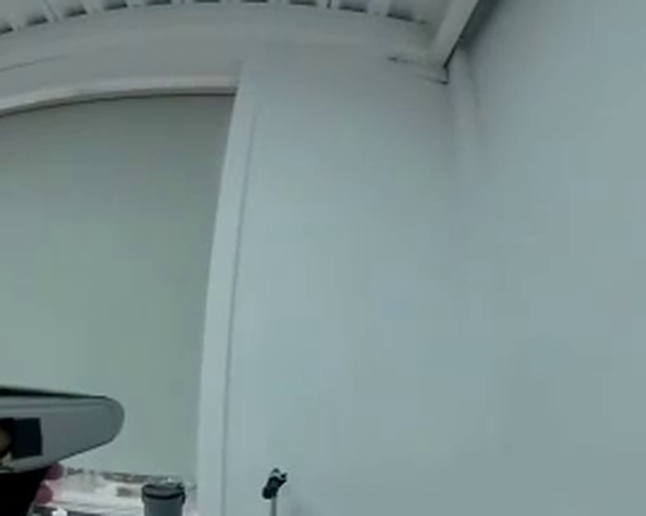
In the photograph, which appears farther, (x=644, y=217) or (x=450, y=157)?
(x=450, y=157)

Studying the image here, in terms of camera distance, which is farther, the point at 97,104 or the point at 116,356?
the point at 97,104

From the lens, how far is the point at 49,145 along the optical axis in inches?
65.93

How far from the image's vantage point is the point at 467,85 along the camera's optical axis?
165.5 centimetres

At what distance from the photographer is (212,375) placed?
1.20 m

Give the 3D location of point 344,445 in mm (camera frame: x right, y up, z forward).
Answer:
(73, -645, 1143)

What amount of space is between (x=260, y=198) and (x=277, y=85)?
59.5cm

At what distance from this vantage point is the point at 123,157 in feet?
5.47

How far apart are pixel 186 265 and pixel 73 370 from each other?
649mm

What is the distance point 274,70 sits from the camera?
1712 millimetres

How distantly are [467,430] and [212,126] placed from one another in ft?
5.76

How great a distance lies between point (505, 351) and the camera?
1.08 metres

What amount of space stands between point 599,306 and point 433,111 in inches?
49.94

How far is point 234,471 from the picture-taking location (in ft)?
3.53

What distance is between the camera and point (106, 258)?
148.4cm

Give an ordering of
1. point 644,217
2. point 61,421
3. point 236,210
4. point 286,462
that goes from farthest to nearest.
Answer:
point 236,210, point 286,462, point 644,217, point 61,421

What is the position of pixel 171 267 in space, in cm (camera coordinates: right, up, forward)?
(-62.8, -2.0, 148.9)

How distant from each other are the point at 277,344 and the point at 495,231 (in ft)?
2.94

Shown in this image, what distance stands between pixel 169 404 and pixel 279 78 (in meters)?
1.50

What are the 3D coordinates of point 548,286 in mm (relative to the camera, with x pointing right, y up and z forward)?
(641, -52, 943)

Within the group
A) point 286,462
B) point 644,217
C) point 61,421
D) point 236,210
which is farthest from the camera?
point 236,210

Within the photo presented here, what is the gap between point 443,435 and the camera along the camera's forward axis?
1181mm

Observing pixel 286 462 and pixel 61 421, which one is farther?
pixel 286 462
